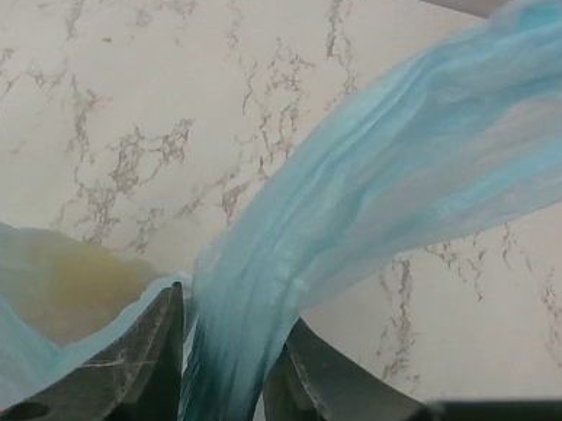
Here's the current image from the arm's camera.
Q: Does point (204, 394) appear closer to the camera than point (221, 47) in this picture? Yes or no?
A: yes
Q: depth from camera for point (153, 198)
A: 47.2 centimetres
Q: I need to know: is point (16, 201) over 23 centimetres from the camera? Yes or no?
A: yes
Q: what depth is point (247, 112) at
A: 50.9 centimetres
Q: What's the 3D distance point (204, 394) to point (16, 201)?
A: 41.8 centimetres
